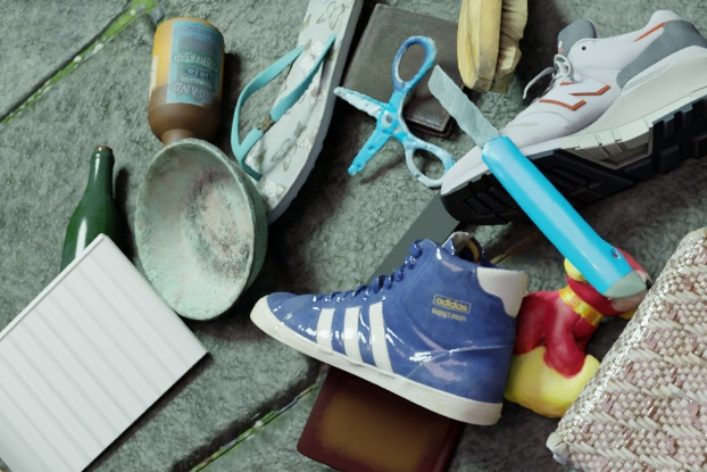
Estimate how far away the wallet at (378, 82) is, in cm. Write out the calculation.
Edge pixels: (352, 53), (459, 80)
Actual span across the view ≈ 9.6 cm
Apparent span = √((459 − 352)² + (80 − 53)²) = 110 px
Focal length ≈ 1040 px
Depth = focal length × actual span ÷ apparent span = 1040 × 9.6 ÷ 110 = 90.8 cm
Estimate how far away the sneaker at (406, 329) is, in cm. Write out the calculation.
Edge pixels: (254, 304), (501, 414)
Actual span across the view ≈ 20.2 cm
Apparent span = √((501 − 254)² + (414 − 304)²) = 270 px
Depth = focal length × actual span ÷ apparent span = 1040 × 20.2 ÷ 270 = 77.8 cm
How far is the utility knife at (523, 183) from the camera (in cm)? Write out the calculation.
Edge pixels: (428, 85), (636, 297)
Actual span across the view ≈ 20.9 cm
Apparent span = √((636 − 428)² + (297 − 85)²) = 297 px
Depth = focal length × actual span ÷ apparent span = 1040 × 20.9 ÷ 297 = 73.2 cm
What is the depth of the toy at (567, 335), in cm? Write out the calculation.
Edge pixels: (584, 276), (507, 399)
Actual span across the view ≈ 10.5 cm
Apparent span = √((584 − 507)² + (399 − 276)²) = 145 px
Depth = focal length × actual span ÷ apparent span = 1040 × 10.5 ÷ 145 = 75.3 cm
